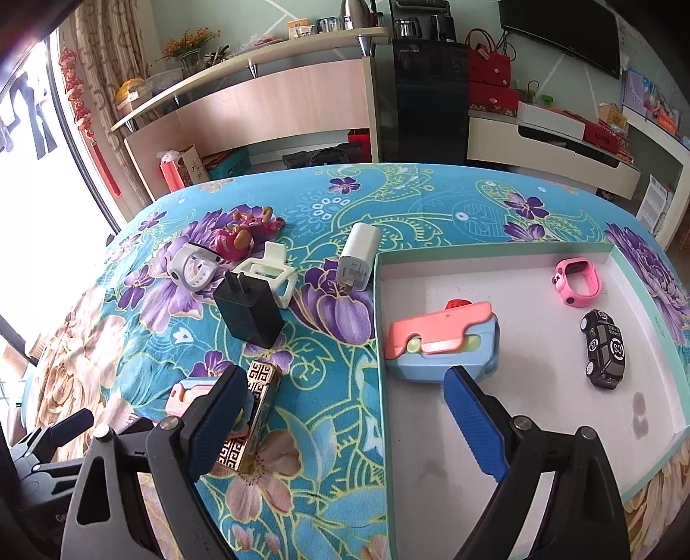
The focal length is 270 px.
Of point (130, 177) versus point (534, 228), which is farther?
point (130, 177)

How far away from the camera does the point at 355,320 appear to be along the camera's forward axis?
0.210 meters

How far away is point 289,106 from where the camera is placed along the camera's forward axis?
1121mm

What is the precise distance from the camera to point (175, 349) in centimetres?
20.6

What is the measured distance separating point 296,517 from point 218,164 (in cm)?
164.9

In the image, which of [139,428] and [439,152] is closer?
[139,428]

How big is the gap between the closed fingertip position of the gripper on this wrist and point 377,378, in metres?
0.054

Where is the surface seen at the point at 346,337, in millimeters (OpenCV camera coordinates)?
(2, 31, 201)

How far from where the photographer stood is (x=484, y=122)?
0.899m

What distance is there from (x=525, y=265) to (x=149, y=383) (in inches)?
14.63

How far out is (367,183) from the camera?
0.330 meters

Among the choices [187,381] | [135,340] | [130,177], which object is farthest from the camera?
[130,177]

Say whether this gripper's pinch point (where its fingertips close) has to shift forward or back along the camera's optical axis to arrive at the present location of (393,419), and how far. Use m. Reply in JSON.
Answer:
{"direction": "forward", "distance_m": 0.023}

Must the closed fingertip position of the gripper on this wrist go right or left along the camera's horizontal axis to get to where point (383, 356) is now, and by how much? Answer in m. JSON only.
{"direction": "right", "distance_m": 0.024}

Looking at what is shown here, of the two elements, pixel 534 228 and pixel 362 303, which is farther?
pixel 534 228

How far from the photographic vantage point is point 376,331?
0.164 meters

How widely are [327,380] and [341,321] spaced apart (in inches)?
2.06

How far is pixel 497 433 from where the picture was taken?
6.4 cm

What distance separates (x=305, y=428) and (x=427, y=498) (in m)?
0.090

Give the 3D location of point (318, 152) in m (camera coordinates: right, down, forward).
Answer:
(-0.105, -0.609, 0.996)

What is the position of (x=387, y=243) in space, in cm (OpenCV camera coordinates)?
(4.4, -5.4, 26.2)

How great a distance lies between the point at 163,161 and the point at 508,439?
1596 mm

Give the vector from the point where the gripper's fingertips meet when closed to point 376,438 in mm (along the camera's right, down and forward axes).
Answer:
(19, 52, 17)

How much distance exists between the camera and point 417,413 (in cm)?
15.2

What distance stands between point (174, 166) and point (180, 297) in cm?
124.4

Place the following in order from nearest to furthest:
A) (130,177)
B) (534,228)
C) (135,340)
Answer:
(135,340) < (534,228) < (130,177)

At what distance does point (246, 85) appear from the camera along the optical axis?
3.327 ft
